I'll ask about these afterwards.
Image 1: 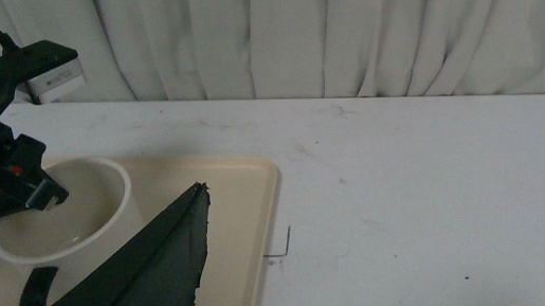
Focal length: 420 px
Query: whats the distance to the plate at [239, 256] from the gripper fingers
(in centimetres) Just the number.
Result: 33.8
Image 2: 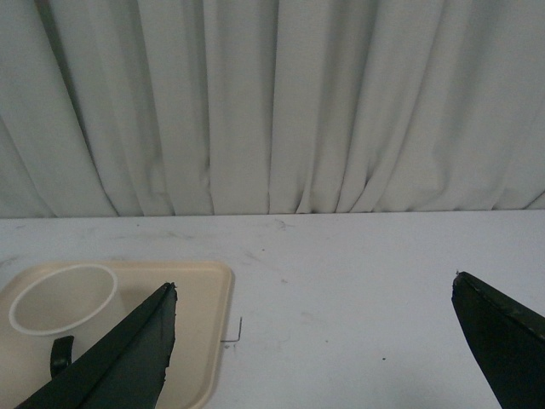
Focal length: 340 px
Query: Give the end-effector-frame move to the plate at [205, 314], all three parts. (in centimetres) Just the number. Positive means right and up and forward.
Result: (-9.5, -26.5, 23.1)
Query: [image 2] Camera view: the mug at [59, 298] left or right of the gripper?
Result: left
